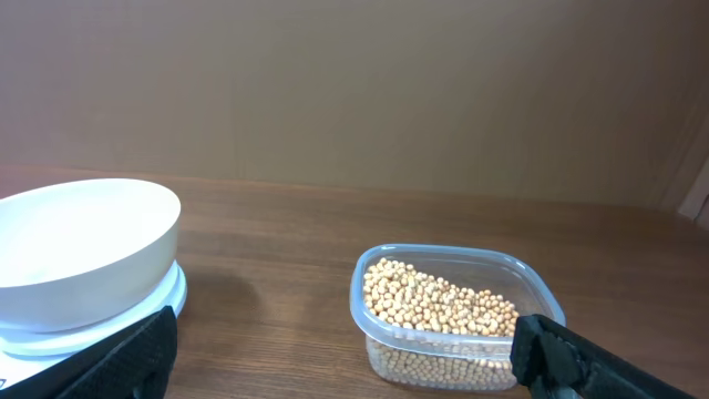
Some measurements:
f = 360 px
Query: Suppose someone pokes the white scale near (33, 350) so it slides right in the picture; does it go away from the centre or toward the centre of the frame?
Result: toward the centre
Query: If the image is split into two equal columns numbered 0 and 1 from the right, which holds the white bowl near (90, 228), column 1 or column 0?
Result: column 1
